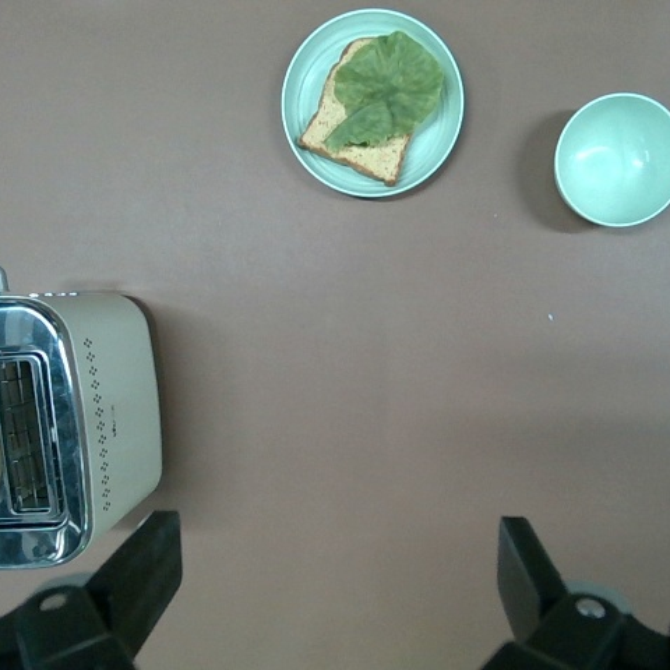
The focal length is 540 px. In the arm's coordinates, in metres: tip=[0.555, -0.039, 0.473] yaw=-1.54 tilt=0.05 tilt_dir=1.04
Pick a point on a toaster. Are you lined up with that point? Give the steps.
Toaster: at (42, 426)
Where the gripper would land: (381, 367)
Gap right in the picture ≈ -0.302 m
Gap up in the picture ≈ -0.029 m
Picture right, in the arm's axes = (cos(yaw), sin(yaw)) = (cos(-1.54), sin(-1.54)) = (0.031, -1.000)
Picture up, in the arm's axes = (-sin(yaw), cos(yaw)) = (1.000, 0.031)
Move = gap right * picture right + gap up * picture up = -0.302 * (0.031, -1.000) + (-0.029) * (1.000, 0.031) = (-0.038, 0.301) m
Target = tip + move = (0.555, -0.039) + (-0.038, 0.301) = (0.517, 0.262) m
Length of the move = sqrt((-0.038)^2 + 0.301^2) = 0.303 m
Lined up (within 0.02 m)? 0.303 >= 0.02, so no
